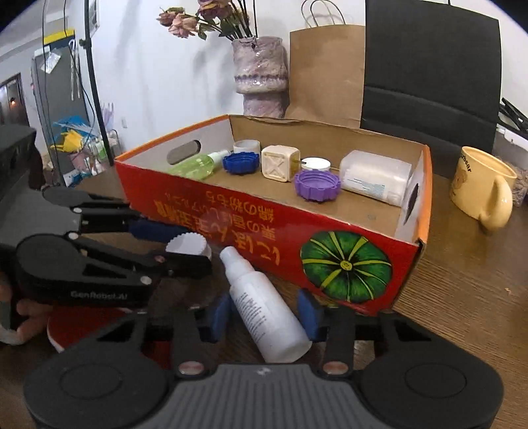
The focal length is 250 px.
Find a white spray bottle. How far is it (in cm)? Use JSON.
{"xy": [254, 290], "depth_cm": 13.4}
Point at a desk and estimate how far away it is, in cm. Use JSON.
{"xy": [462, 280], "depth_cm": 16.9}
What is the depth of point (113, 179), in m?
0.41
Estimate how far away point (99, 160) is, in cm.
140.2
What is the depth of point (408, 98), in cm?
31.9
